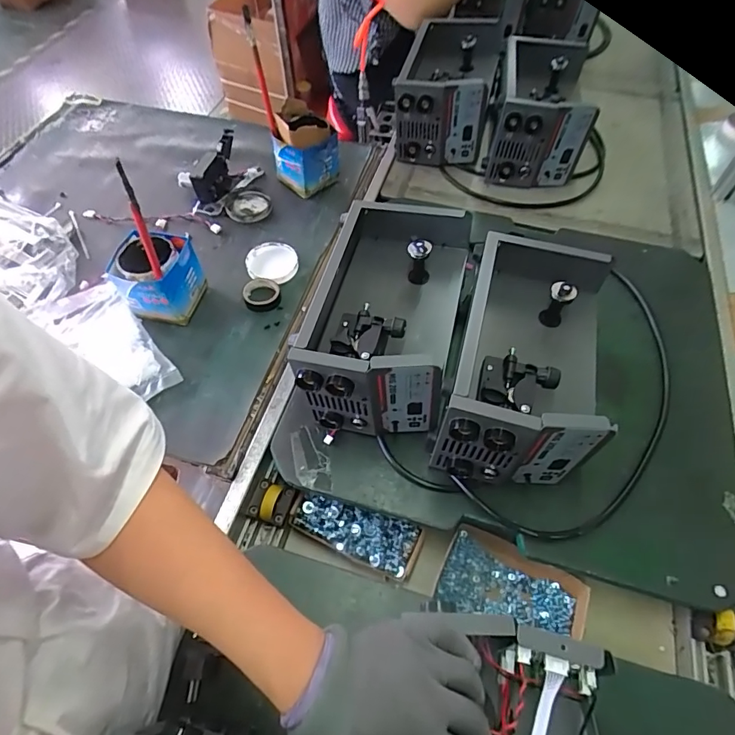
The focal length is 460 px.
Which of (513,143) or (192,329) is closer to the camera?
(192,329)

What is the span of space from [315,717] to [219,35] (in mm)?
2124

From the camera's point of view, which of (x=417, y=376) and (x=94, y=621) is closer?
(x=94, y=621)

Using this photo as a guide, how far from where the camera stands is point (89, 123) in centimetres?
99.9

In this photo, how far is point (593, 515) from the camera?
1.841 ft

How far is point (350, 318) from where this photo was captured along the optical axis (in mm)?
576

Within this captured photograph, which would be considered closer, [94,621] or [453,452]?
[94,621]

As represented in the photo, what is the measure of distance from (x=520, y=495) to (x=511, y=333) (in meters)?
0.214

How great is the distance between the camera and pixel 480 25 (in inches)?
38.26

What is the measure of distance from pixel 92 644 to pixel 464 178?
0.952 m

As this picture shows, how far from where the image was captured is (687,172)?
97.5cm

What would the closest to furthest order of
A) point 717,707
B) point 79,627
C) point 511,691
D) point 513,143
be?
point 79,627 < point 511,691 < point 717,707 < point 513,143

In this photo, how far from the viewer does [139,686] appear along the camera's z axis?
1.275 feet

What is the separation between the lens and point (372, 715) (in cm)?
30.0

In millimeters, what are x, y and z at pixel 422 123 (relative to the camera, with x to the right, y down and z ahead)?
(108, -475, 903)

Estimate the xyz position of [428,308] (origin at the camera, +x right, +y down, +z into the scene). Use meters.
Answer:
(0.087, -0.084, 0.655)

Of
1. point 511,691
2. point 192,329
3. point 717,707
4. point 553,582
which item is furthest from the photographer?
point 192,329

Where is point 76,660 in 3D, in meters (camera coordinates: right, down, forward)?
(-0.209, 0.211, 0.333)

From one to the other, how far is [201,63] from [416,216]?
88.12 inches

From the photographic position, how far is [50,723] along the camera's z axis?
296 millimetres

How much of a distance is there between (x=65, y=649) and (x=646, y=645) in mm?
616

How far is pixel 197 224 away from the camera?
2.761 feet

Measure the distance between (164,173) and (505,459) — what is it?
0.842 m
